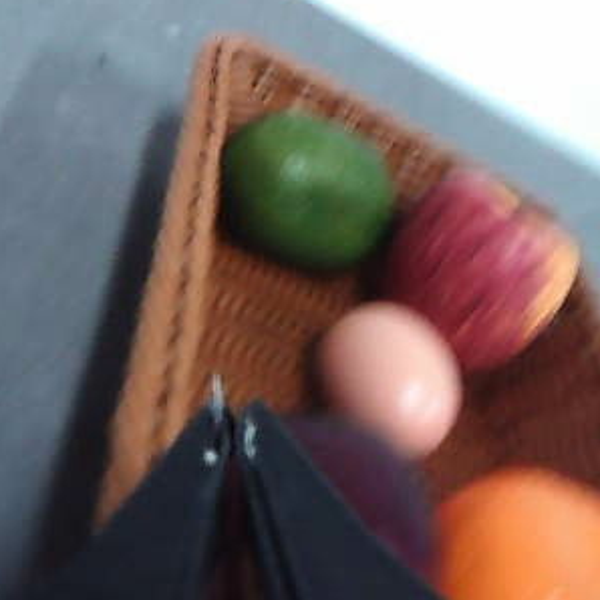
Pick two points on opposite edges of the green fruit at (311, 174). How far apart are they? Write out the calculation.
True size ~ 6.1 cm
Endpoints: (281, 263), (331, 118)
Size in the image = sqrt((331 - 281)**2 + (263 - 118)**2) = 153 px
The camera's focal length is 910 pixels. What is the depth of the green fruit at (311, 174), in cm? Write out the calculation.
Distance from the camera = focal length * true size / size in the image = 910 * 6.1 / 153 = 36.3 cm
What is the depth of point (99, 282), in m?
0.330
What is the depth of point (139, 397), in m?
0.206
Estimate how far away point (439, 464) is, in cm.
34.0
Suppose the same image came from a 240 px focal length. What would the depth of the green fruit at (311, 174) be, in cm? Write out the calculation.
Distance from the camera = focal length * true size / size in the image = 240 * 6.1 / 153 = 9.6 cm
